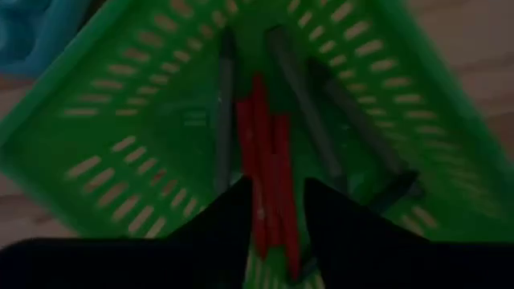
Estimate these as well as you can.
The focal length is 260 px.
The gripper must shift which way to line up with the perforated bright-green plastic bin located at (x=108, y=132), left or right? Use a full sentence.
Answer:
It's left for the perforated bright-green plastic bin located at (x=108, y=132).
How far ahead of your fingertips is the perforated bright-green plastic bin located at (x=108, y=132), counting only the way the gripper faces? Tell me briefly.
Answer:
The perforated bright-green plastic bin located at (x=108, y=132): 0.3 inches.
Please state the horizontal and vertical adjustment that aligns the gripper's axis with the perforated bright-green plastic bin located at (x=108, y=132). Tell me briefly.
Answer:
Move the gripper 2.9 inches left and 0.9 inches up.
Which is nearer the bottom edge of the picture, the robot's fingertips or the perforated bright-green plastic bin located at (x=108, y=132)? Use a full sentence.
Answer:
The robot's fingertips are nearer the bottom of the picture than the perforated bright-green plastic bin located at (x=108, y=132).
